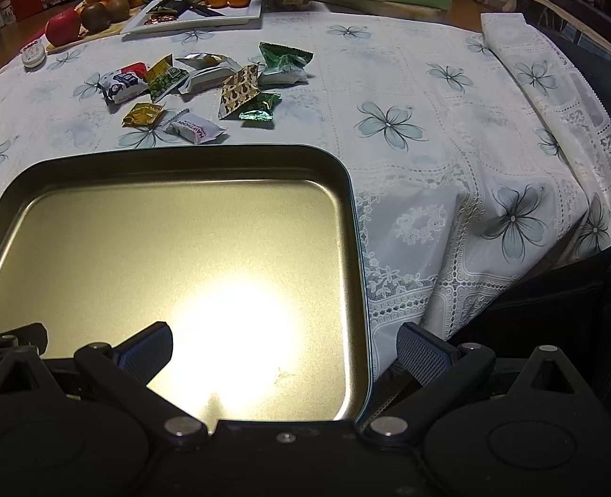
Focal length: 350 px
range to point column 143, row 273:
233 mm.
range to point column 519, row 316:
220 mm.
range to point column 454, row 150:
314 mm.
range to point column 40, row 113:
359 mm.
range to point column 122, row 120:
330 mm.
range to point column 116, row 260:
237 mm.
